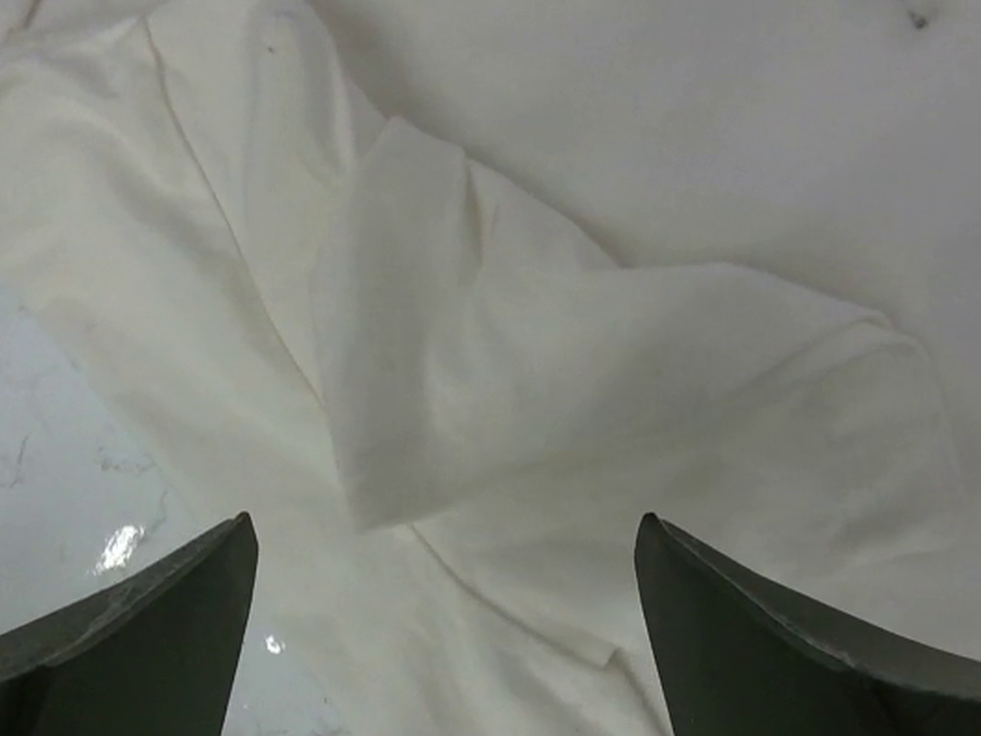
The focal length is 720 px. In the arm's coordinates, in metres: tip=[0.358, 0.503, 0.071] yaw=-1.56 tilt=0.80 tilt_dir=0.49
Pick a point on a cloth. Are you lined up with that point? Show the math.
Cloth: pixel (364, 344)
Spot straight below the gripper: (525, 483)
Offset right in the picture ≈ -0.049 m
Offset up in the picture ≈ 0.037 m
Picture right, in the arm's axes = (cos(yaw), sin(yaw)) = (cos(-1.56), sin(-1.56)) = (0.011, -1.000)
Picture up, in the arm's axes = (-sin(yaw), cos(yaw)) = (1.000, 0.011)
Move = offset right · picture right + offset up · picture up = -0.049 · (0.011, -1.000) + 0.037 · (1.000, 0.011) = (0.036, 0.049) m
Goal = tip + move = (0.358, 0.503) + (0.036, 0.049) = (0.394, 0.552) m
Distance to move = √(0.036² + 0.049²) = 0.061 m
Lined up (within 0.02 m)? 0.061 ≥ 0.02, so no
